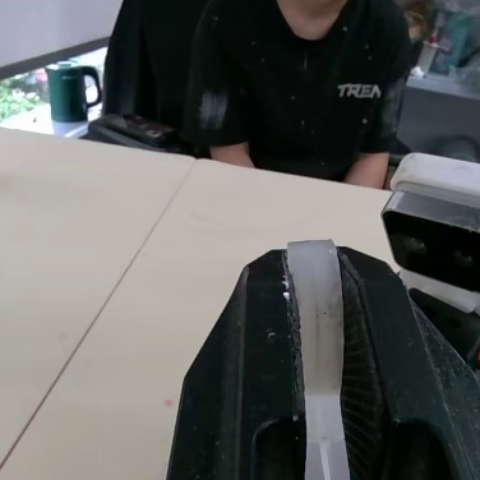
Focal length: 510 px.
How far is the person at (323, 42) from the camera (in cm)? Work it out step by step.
Physical size ≈ 41.0 cm
Edges: (199, 22), (413, 57)
Size in pixels = √((413 − 199)² + (57 − 22)²) = 217 px
Distance = focal length × physical size ÷ size in pixels = 510 × 41.0 ÷ 217 = 96.4 cm
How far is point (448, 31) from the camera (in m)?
1.452
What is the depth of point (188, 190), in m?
0.593
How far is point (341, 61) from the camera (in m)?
0.906
